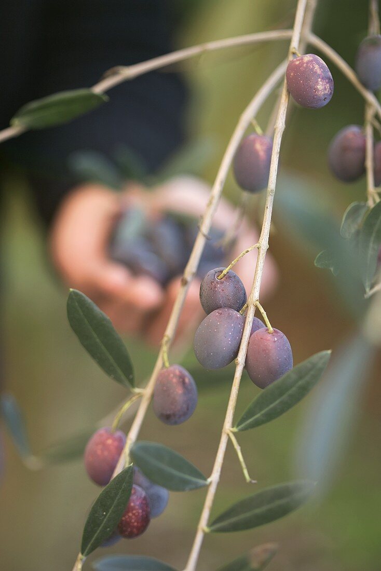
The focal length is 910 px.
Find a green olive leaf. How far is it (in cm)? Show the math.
Position in the image: (99, 337)
Edges: (69, 293), (132, 386)
Apparent size = √((132 − 69)² + (386 − 293)²) = 112 px
True size ≈ 4.3 cm
Depth = focal length × true size ÷ apparent size = 910 × 4.3 ÷ 112 = 34.9 cm
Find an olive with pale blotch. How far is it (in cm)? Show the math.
Position in the image: (268, 357)
Edges: (261, 388), (274, 329)
Apparent size = √((274 − 261)² + (388 − 329)²) = 60 px
True size ≈ 2.0 cm
Depth = focal length × true size ÷ apparent size = 910 × 2.0 ÷ 60 = 30.3 cm
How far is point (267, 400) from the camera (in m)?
0.309
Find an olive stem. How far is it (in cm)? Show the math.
Position in the image: (240, 457)
Edges: (229, 429), (250, 483)
Apparent size = √((250 − 229)² + (483 − 429)²) = 58 px
True size ≈ 1.9 cm
Depth = focal length × true size ÷ apparent size = 910 × 1.9 ÷ 58 = 29.8 cm
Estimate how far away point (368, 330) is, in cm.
46.8
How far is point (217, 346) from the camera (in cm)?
29.4
